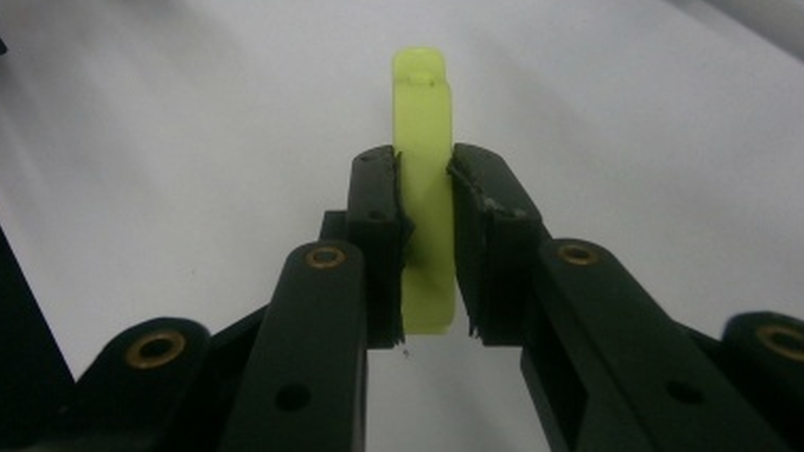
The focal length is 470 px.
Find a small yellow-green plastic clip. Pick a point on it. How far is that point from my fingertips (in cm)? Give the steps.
Where the fingertips would meet: pixel (426, 222), depth ≈ 11.2 cm
Small yellow-green plastic clip: pixel (423, 109), depth ≈ 9.3 cm
Forward = object depth − fingertip depth = 9.3 − 11.2 = -1.9 cm
Right of the fingertips ≈ -0.2 cm
Down from the fingertips ≈ -2.4 cm
Distance = √(forward² + right² + down²) = √((-1.9)² + (-0.2)² + (-2.4)²) = 3.1 cm
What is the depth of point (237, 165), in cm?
17.7
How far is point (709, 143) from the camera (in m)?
0.126
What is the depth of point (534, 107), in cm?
14.4
